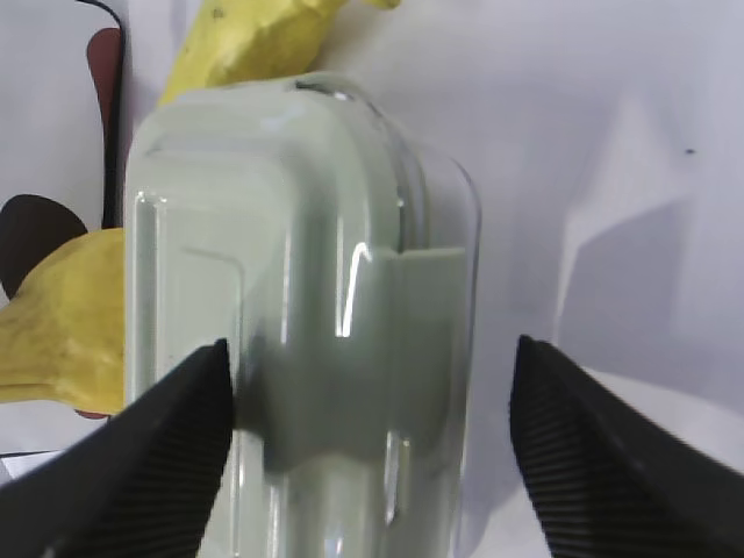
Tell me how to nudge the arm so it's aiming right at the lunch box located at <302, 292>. 1.2 cm to the left, then 2.6 cm up.
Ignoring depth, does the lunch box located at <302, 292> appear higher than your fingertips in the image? Yes.
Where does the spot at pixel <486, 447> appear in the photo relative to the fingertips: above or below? Below.
